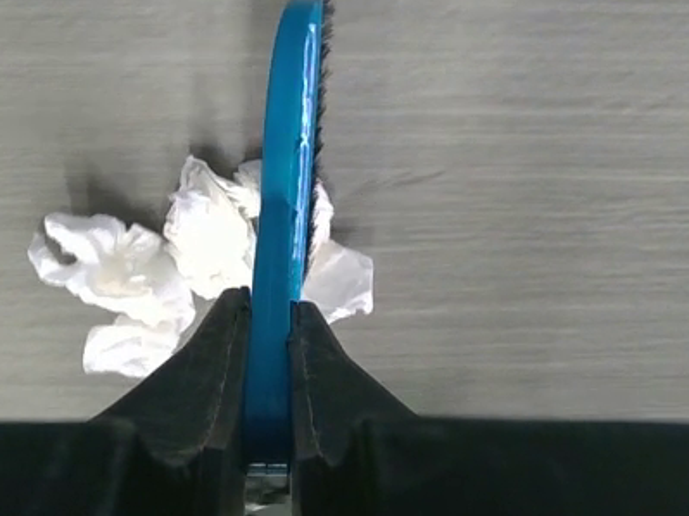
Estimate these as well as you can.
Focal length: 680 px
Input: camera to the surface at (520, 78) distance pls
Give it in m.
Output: Roughly 0.253 metres from the viewpoint.
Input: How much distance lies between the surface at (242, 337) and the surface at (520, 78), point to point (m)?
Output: 0.180 metres or so.
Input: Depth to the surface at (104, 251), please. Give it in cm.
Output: 26.5 centimetres, roughly.
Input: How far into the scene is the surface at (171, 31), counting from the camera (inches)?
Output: The surface at (171, 31) sits about 9.1 inches away.
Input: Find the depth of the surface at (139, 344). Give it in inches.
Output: 11.2 inches or so.
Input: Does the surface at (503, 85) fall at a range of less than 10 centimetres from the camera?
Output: No
